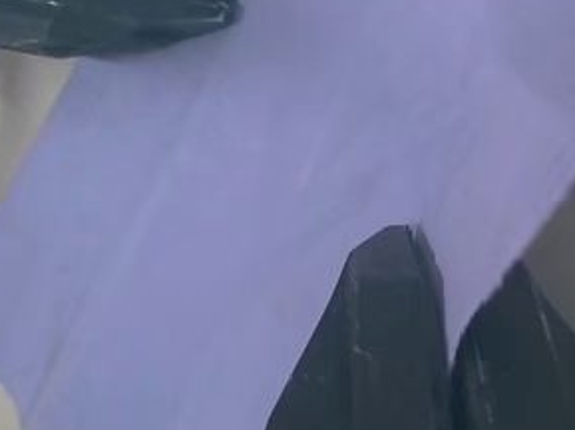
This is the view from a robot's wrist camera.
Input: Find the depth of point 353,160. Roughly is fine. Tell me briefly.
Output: About 118 mm from the camera.
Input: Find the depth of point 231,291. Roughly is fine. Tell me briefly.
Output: About 129 mm from the camera.
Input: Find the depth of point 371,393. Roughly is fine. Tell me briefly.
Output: About 64 mm from the camera.
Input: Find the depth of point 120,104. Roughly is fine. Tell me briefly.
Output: About 160 mm from the camera.
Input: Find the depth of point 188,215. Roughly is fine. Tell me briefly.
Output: About 141 mm from the camera.
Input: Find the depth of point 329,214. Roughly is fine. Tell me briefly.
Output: About 119 mm from the camera.
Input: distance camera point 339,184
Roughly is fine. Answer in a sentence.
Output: I'd estimate 119 mm.
